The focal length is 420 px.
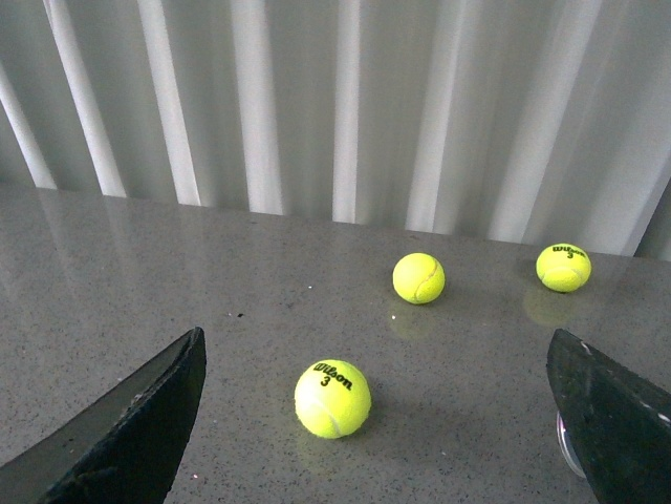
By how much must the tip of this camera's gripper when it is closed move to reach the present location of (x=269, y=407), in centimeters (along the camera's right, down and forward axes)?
(-7.2, 12.4, 30.5)

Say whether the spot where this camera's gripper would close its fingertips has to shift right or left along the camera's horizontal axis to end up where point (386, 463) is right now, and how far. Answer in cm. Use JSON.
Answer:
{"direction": "right", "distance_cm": 3.5}

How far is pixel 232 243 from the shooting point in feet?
2.237

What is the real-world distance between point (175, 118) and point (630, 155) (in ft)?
2.361

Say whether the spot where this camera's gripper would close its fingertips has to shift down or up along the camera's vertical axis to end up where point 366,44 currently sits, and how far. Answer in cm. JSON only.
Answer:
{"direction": "up", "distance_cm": 32.3}

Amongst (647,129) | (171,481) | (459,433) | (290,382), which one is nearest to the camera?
(171,481)

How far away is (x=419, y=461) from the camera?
364 mm

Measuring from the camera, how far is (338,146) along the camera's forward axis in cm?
68.4

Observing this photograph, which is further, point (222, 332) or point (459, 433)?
point (222, 332)

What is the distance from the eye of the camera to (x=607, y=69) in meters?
0.568

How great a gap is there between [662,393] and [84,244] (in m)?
0.744

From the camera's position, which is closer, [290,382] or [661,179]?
[290,382]

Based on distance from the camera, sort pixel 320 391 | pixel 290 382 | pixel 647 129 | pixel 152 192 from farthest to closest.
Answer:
pixel 152 192 > pixel 647 129 > pixel 290 382 > pixel 320 391

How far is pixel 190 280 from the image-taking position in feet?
1.920

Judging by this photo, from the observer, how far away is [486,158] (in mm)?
660

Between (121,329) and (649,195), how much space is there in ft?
2.524

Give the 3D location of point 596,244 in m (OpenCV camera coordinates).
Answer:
(0.442, -0.024, 0.703)

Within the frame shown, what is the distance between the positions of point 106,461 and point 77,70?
80.7cm

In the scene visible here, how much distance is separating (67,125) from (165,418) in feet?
2.876

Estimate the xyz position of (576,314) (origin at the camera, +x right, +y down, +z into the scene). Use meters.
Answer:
(0.322, 0.075, 0.555)

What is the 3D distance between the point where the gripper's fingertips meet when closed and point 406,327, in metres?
0.429

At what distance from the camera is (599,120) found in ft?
1.980

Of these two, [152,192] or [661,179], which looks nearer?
[661,179]

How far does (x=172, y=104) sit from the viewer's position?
0.691 metres

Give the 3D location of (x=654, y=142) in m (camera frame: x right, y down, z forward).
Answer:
(0.460, -0.167, 0.596)

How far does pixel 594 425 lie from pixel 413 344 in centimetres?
41.4

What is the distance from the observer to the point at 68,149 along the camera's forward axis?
31.66 inches
